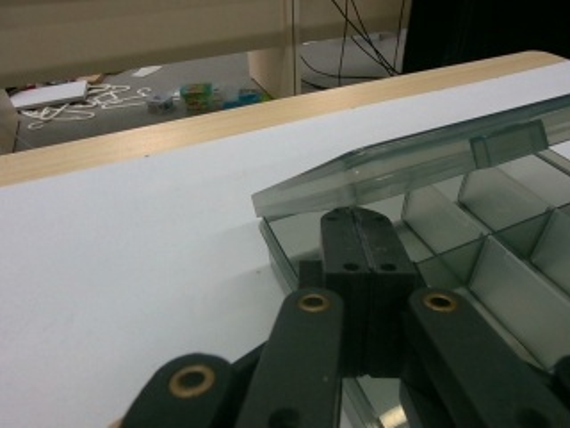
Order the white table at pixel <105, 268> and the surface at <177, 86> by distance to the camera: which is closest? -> The white table at pixel <105, 268>.
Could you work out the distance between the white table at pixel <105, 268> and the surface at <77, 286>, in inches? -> I'd say 0.7in.
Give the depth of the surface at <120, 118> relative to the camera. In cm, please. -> The surface at <120, 118> sits about 186.7cm away.
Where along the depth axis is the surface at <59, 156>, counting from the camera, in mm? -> The surface at <59, 156> sits about 385mm away.
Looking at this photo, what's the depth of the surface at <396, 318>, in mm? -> Somewhere near 68mm.
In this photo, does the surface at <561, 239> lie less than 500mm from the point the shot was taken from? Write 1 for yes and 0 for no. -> 1
